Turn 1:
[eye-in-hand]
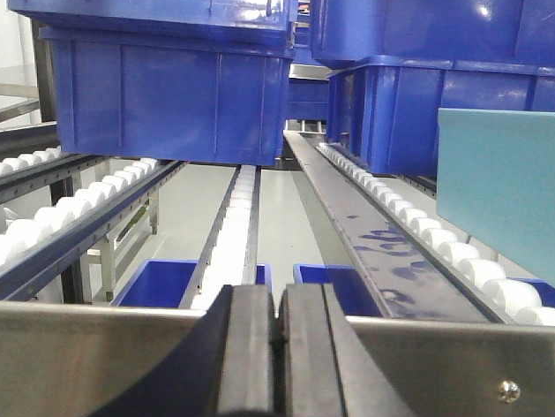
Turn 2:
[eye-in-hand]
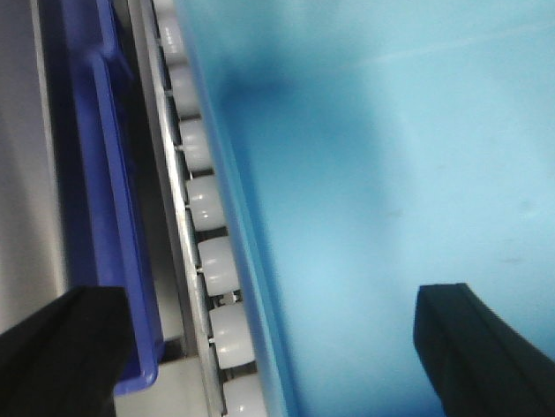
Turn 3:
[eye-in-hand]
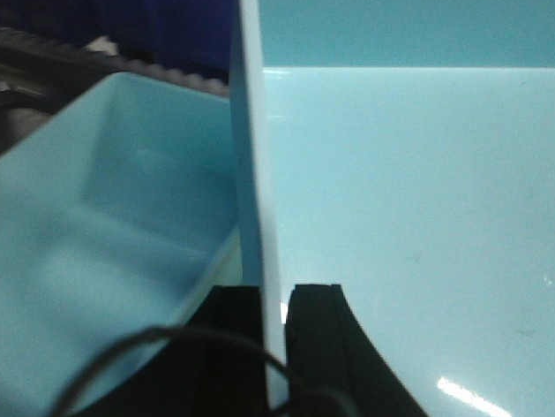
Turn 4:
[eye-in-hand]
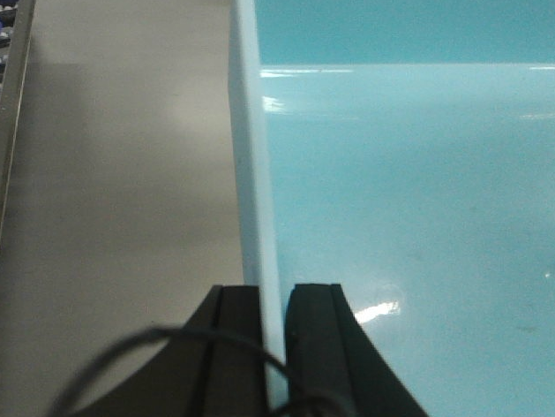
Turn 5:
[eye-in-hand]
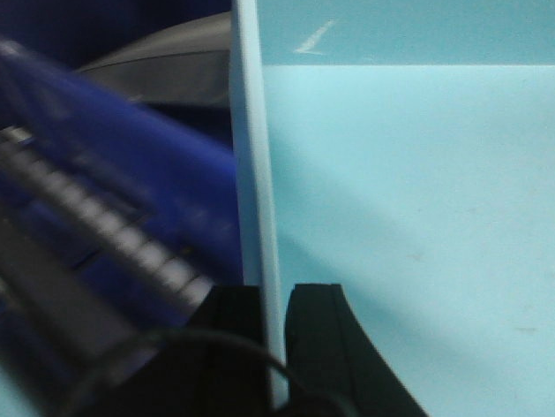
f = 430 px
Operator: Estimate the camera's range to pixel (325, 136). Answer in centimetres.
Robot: 19.6
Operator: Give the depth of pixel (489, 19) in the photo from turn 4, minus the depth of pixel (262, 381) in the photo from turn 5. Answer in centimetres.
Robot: 13.4
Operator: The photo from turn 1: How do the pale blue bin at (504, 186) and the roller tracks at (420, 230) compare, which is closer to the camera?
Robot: pale blue bin
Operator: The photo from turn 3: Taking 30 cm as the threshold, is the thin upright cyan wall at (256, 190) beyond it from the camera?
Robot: No.
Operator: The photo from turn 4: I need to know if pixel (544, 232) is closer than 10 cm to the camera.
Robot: No.
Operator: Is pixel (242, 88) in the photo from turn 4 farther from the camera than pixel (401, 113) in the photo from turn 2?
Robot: No.
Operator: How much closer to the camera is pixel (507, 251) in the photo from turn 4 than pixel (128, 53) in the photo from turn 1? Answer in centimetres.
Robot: 37.2
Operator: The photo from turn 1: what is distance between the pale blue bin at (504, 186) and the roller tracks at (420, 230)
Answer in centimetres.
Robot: 8.6
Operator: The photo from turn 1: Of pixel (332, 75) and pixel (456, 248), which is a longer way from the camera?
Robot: pixel (332, 75)
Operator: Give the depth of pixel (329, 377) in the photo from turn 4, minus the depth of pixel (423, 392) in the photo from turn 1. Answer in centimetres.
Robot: -8.4
